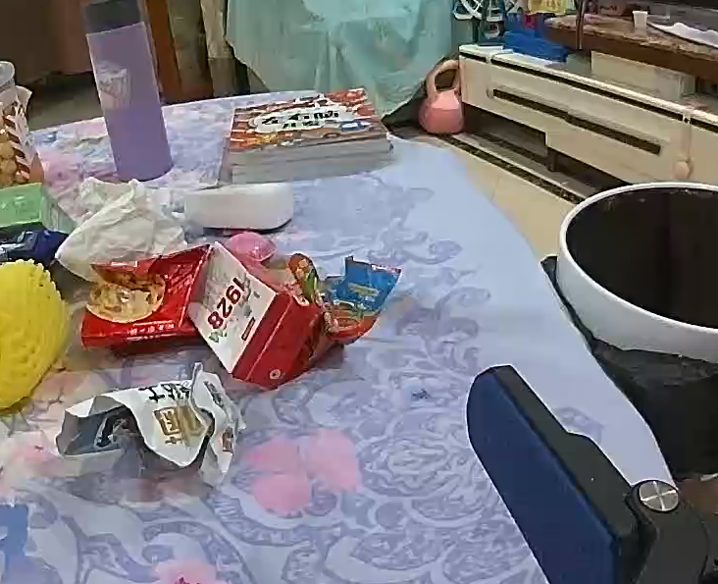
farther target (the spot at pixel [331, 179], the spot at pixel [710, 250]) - the spot at pixel [331, 179]
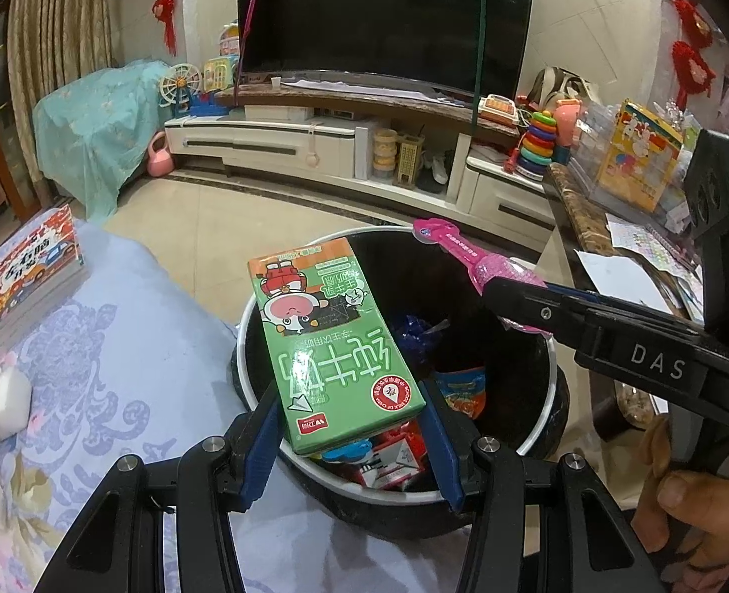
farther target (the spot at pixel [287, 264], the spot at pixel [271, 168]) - the spot at pixel [271, 168]
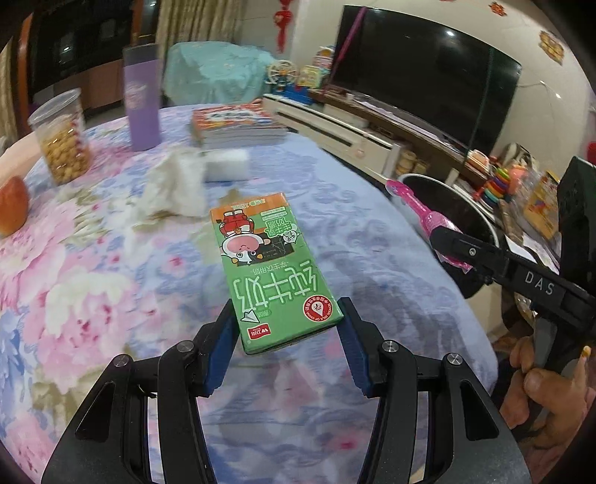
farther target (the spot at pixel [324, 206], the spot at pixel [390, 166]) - the spot at pixel [390, 166]
